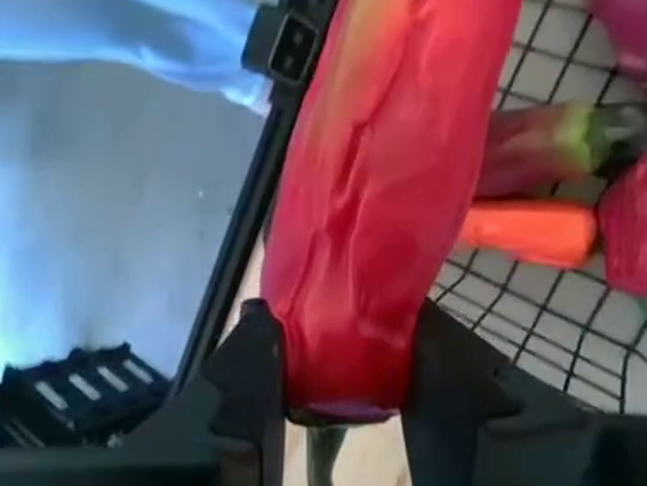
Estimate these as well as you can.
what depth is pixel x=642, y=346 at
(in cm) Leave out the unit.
32.5
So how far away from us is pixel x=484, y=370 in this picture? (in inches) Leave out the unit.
3.0
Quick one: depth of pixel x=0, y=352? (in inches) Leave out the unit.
69.5
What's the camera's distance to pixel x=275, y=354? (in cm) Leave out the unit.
8.2
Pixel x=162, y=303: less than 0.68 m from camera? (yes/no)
No.
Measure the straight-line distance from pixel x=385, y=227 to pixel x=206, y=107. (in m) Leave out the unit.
1.399
